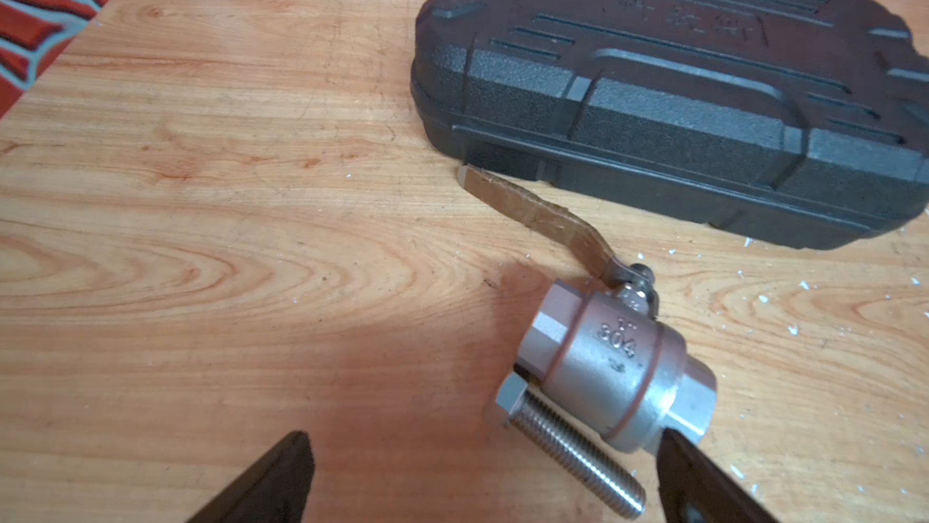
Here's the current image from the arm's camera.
Q1. Pulling a blind down over this picture from the top, which disappears first: the threaded bolt at 570,451 or the valve?
A: the threaded bolt
B: the valve
A1. B

Q2. Measuring distance in pixels from the image's bottom edge, which of the valve or the threaded bolt at 570,451 is closer?
A: the valve
B: the threaded bolt
A2. B

Q3. Sharing only one half of the picture, left or right, which half would mostly show the valve?
A: left
B: right
A3. B

